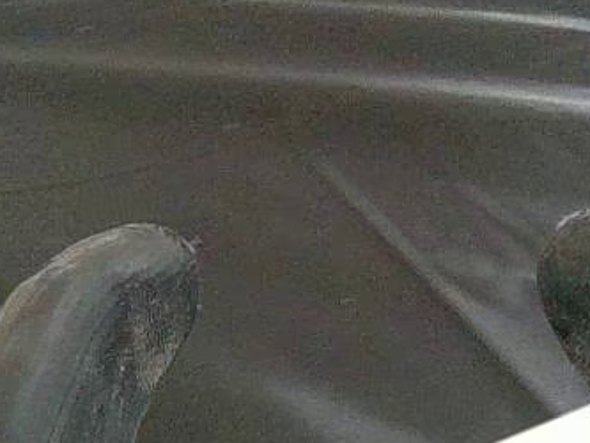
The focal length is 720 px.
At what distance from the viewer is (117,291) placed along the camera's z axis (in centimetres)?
7.5

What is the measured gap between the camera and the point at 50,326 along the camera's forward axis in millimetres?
68

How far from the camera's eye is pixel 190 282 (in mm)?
95

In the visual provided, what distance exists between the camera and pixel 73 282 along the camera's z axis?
74mm

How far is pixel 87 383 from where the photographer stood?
66mm

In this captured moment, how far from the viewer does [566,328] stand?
0.093 metres

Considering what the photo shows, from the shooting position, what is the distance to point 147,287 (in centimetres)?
8.1
